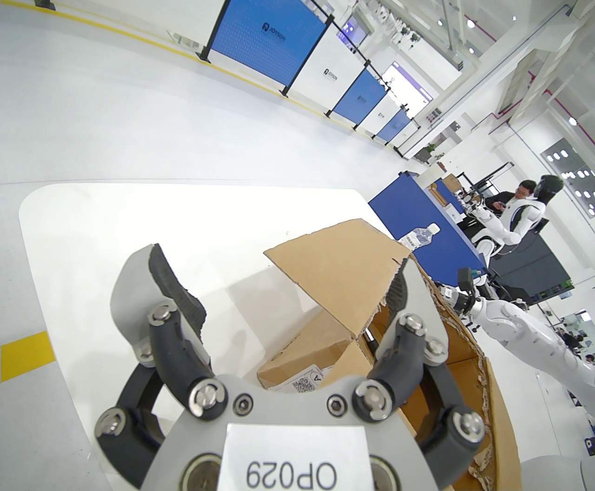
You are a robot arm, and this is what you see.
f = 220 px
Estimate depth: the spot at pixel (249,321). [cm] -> Close to 32 cm.
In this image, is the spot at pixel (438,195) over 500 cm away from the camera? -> No.
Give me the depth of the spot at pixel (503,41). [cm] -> 390 cm or so.
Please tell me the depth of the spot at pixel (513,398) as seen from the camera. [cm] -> I'd say 231 cm.
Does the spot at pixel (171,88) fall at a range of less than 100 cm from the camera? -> No.
